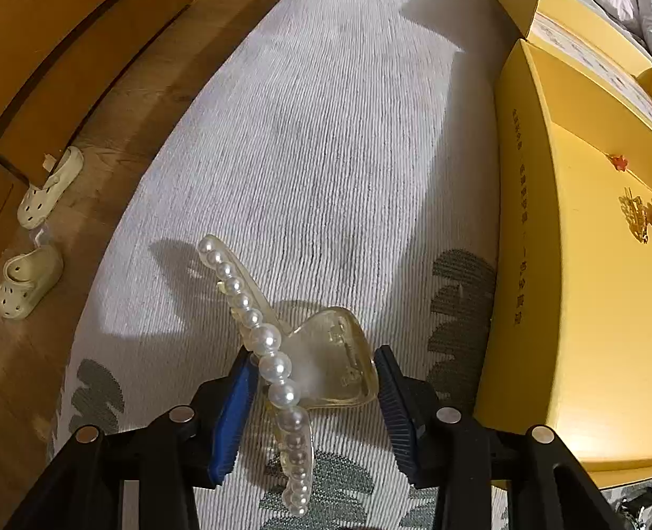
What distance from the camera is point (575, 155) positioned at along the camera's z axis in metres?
0.19

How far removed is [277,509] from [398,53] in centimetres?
26.9

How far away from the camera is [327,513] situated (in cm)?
10.8

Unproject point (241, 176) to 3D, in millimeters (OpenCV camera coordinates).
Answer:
(-42, -45, 157)

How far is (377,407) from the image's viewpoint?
122mm

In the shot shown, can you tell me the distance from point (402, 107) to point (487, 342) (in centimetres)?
13.3

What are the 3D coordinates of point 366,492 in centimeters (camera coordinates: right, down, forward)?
(1.8, 9.4, 11.1)

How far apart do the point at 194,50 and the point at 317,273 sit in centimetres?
96.8

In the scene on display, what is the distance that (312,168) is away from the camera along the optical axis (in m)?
0.16

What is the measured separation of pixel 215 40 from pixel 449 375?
1.04 meters

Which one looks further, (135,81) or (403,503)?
(135,81)

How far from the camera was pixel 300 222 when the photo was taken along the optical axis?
147mm

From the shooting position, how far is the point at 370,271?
139 millimetres

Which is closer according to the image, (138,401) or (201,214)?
(138,401)

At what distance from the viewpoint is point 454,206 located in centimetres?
15.0

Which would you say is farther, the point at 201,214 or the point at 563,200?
the point at 201,214

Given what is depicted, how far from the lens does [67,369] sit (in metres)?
0.14

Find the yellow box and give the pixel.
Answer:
(626,351)
